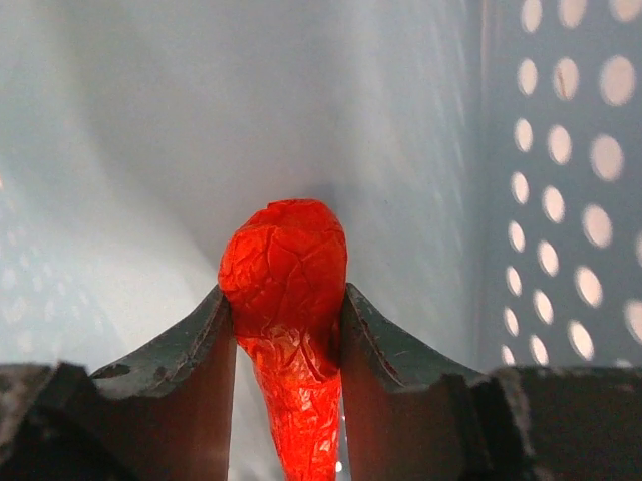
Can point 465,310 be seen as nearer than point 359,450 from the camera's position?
No

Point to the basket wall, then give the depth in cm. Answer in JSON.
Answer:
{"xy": [570, 200], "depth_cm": 10.6}

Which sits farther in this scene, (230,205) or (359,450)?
(230,205)

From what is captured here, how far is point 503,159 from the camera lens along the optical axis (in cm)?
13.6

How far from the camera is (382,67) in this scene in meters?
0.132

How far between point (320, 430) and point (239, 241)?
0.072 m

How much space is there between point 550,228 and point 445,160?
0.042 m

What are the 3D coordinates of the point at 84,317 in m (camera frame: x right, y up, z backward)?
(-0.090, -0.029, -0.158)

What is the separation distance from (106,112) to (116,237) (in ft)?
0.140

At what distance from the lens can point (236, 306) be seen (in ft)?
0.393

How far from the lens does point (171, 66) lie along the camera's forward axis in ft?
0.420

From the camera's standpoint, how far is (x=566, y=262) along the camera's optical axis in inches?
4.37

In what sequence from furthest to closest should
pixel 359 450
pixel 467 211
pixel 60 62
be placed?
pixel 467 211 → pixel 60 62 → pixel 359 450

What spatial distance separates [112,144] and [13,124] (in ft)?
0.106

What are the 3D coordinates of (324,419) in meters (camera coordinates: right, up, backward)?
(0.001, -0.059, -0.143)

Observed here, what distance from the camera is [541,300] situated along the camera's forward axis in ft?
0.411

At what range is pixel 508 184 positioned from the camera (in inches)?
5.27

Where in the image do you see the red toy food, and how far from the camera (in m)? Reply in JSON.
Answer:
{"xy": [284, 271], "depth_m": 0.119}

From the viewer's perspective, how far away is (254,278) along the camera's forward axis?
11.9 centimetres
